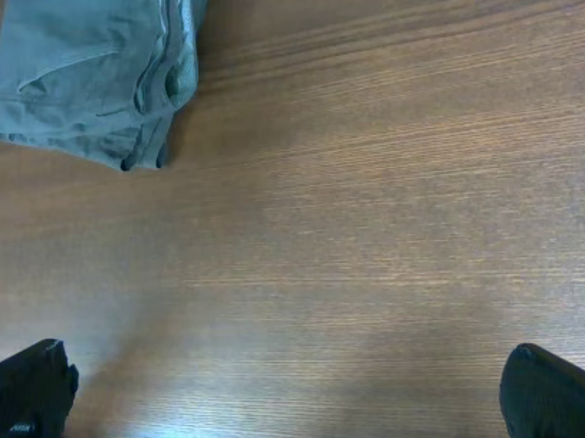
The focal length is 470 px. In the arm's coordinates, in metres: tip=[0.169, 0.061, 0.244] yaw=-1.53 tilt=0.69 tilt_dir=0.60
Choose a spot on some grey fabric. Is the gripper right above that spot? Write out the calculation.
Grey fabric: at (94, 69)
Going straight down, the gripper lands at: (433, 291)
Error right in the picture ≈ -0.294 m
Error up in the picture ≈ 0.197 m
Picture right, in the arm's axes = (cos(yaw), sin(yaw)) = (cos(-1.53), sin(-1.53)) = (0.041, -0.999)
Picture up, in the arm's axes = (-sin(yaw), cos(yaw)) = (0.999, 0.041)
Move = error right × picture right + error up × picture up = -0.294 × (0.041, -0.999) + 0.197 × (0.999, 0.041) = (0.185, 0.302) m
Goal = tip + move = (0.169, 0.061) + (0.185, 0.302) = (0.354, 0.363) m
Distance to move = √(0.185² + 0.302²) = 0.354 m
Lined up (within 0.02 m)? 0.354 ≥ 0.02, so no
